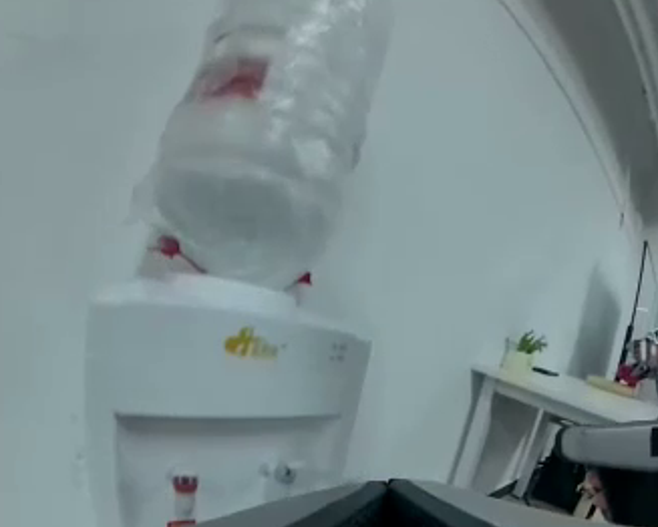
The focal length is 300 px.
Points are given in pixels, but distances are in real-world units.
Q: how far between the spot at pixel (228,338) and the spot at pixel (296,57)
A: The distance is about 32.5 centimetres.
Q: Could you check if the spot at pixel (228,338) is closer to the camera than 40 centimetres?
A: yep
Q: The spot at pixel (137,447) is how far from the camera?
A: That's 25.5 centimetres.
